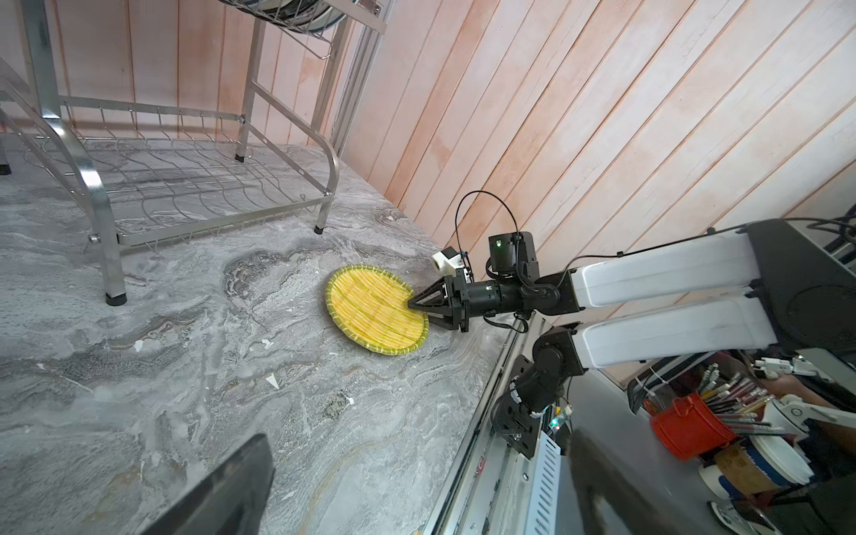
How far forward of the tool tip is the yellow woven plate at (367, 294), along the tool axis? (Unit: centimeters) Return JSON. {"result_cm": 37}
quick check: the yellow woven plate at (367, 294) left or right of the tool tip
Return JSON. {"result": "left"}
